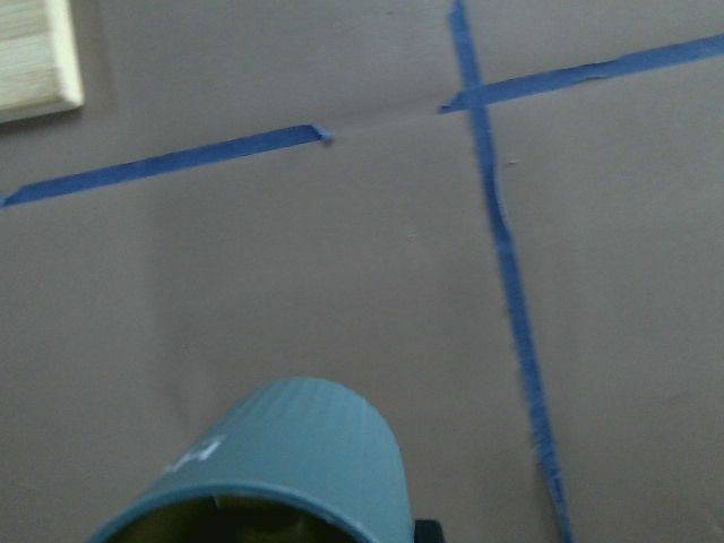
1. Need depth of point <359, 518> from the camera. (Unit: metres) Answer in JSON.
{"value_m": 0.106}
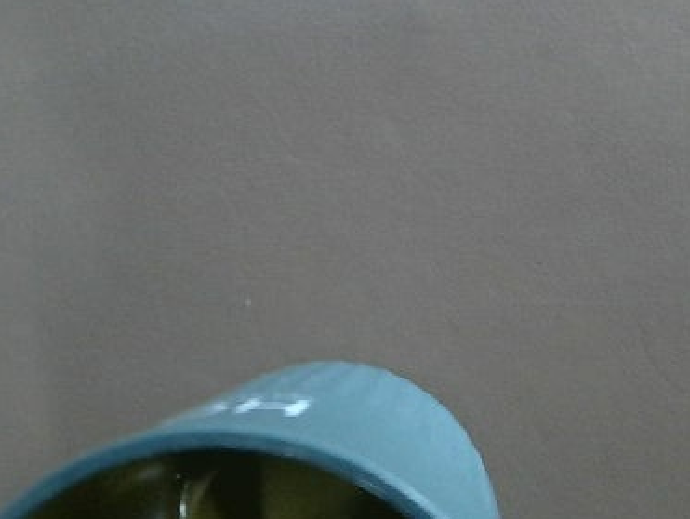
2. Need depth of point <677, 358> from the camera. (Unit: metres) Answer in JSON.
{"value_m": 0.200}
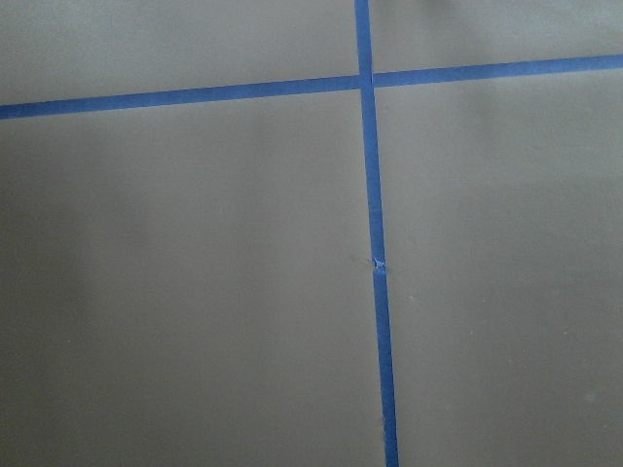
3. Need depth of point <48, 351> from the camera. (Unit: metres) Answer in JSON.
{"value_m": 0.342}
